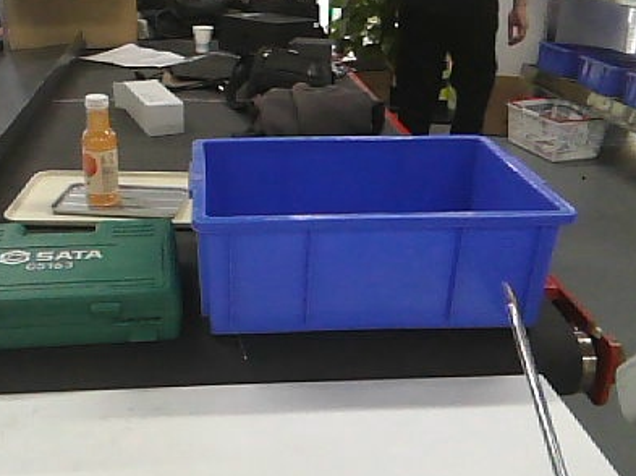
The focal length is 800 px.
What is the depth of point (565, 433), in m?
0.948
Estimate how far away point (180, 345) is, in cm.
103.9
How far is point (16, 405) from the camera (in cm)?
99.1
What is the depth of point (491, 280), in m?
1.026
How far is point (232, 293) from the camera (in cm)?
101.5
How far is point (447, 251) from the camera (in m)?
0.997
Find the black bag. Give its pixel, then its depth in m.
(305, 60), 2.217 m
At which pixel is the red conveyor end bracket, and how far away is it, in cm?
(606, 348), 106.2 cm
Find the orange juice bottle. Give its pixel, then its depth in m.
(101, 156), 1.410 m
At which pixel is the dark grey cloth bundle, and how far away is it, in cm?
(308, 107), 170.6 cm
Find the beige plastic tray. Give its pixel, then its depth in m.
(34, 199), 1.489 m
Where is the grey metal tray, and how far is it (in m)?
(161, 201), 1.489 m
